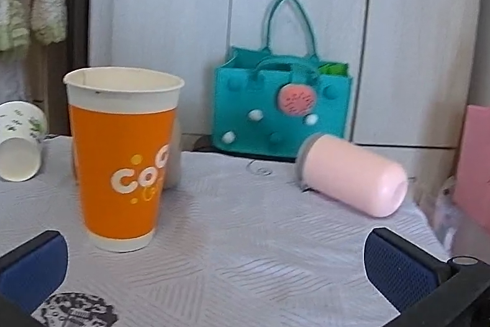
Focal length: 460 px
1. Setting something down next to the orange paper cup but not between the orange paper cup and the pink tumbler, which side of the orange paper cup should it go, right or left?
Left
2. Would moving the pink tumbler a bit to the left, as the camera sees it, bring it sideways closer to the orange paper cup?
Yes
3. Which statement about distance from the camera is false: the pink tumbler is nearer or the orange paper cup is nearer?
The pink tumbler is nearer
4. After exchanging the positions of the orange paper cup and the pink tumbler, would the camera see the pink tumbler as the more distant of the two?
No
5. If you rotated this photo by 180 degrees, would the pink tumbler be the lower of the two, compared with the orange paper cup?
No
